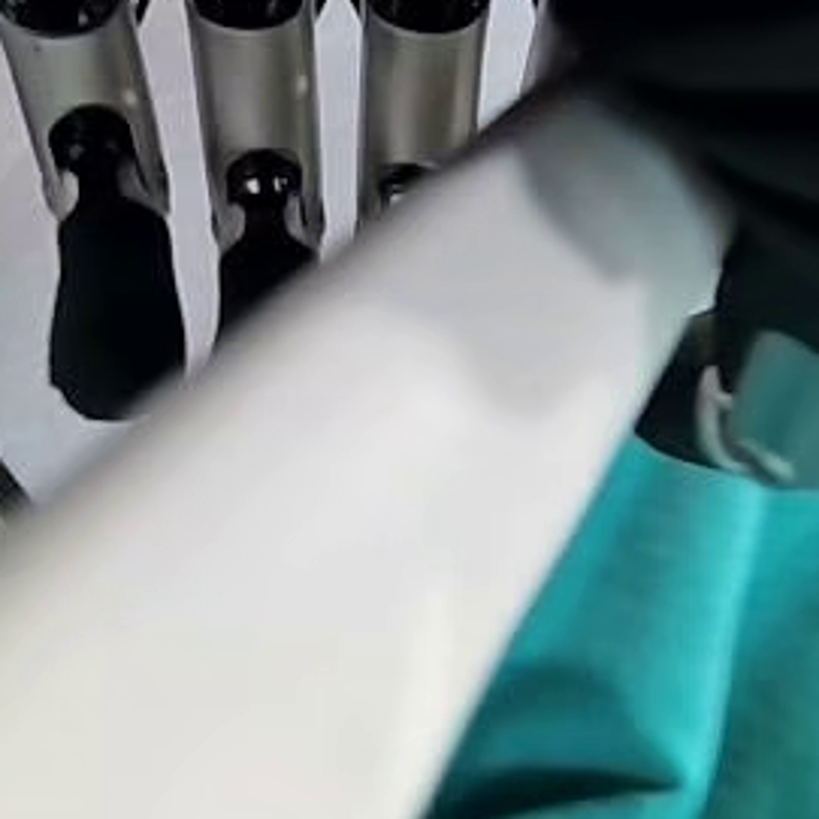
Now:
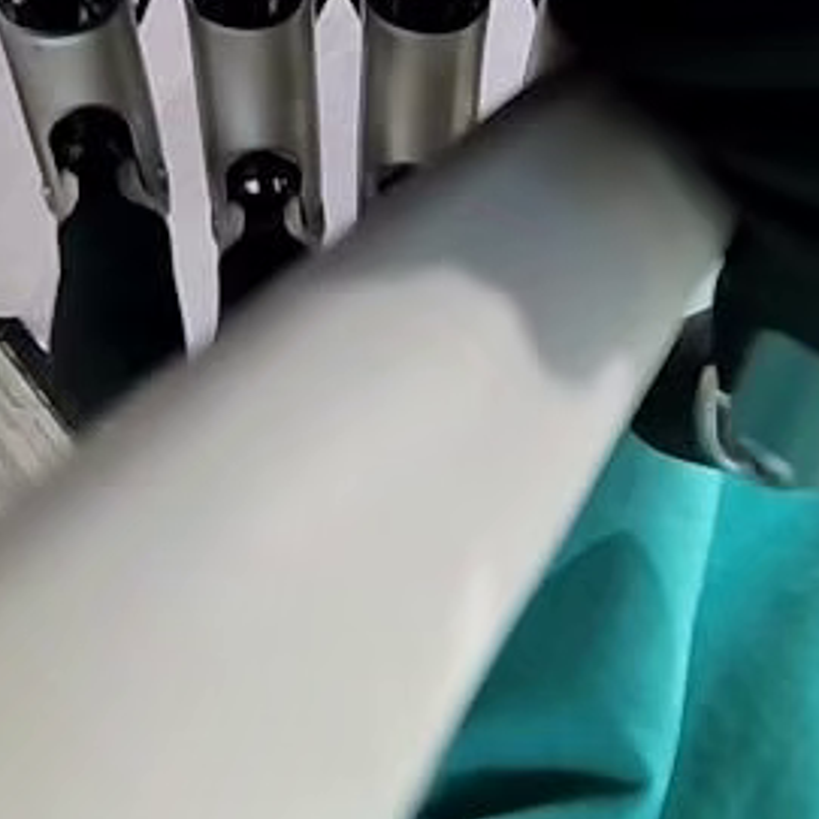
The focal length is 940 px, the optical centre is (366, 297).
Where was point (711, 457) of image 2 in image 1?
on the gripper
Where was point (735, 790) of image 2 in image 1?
moved
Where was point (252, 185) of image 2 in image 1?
on the gripper
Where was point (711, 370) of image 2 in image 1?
on the gripper
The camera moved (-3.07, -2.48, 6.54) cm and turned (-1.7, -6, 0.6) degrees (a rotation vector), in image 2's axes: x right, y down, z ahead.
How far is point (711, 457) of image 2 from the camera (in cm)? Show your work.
Same point in image 1: it moves with the camera, so can't triangulate
Estimated depth ~ 9.8 cm
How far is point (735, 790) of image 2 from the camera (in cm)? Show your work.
Same point in image 1: it moved, so can't triangulate
Estimated depth ~ 10.4 cm
